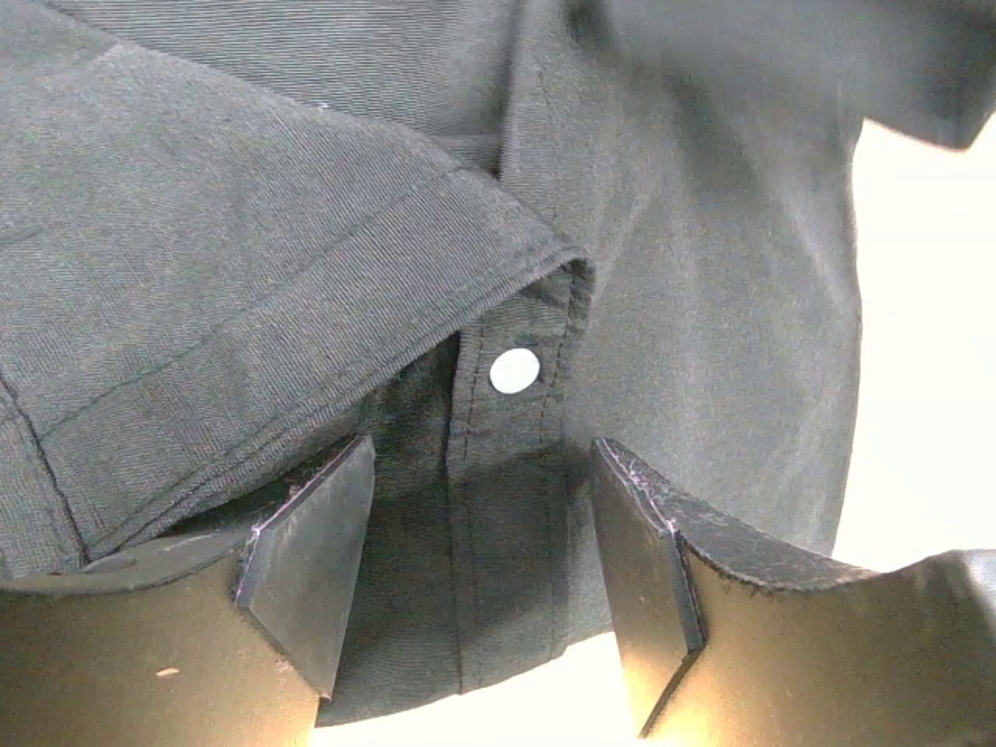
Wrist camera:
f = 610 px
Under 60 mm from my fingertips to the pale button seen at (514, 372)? yes
